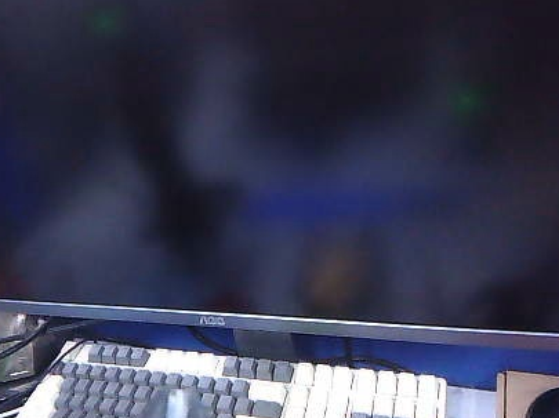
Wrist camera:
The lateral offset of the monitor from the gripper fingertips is 6 millimeters to the right.
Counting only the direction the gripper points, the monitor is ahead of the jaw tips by 341 millimeters.
